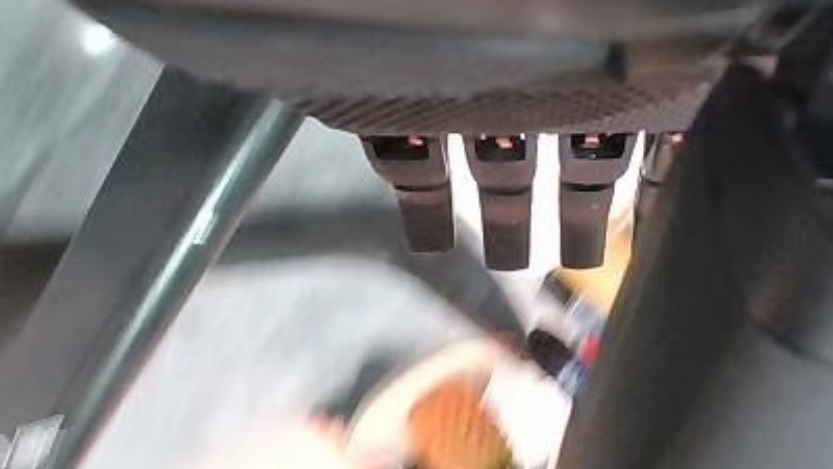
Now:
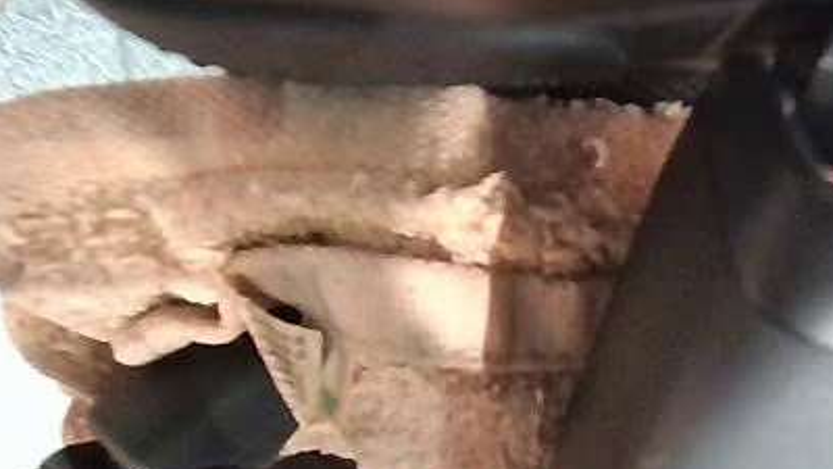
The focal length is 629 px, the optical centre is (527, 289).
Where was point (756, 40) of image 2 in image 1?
on the gripper
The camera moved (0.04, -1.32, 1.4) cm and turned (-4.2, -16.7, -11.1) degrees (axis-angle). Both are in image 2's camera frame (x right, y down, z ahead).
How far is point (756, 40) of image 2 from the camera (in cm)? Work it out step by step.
Same point in image 1: it moves with the camera, so can't triangulate
Estimated depth ≈ 5.8 cm
